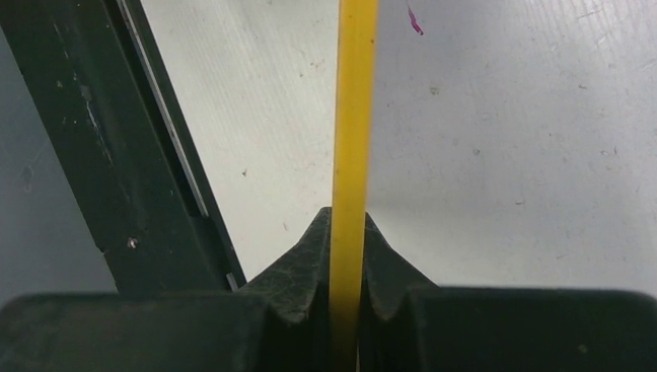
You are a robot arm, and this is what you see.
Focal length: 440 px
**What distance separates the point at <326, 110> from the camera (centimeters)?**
28.8cm

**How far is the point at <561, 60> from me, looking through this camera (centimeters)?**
21.8cm

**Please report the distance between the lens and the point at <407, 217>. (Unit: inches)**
11.2in

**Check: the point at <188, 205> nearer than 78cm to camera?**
yes

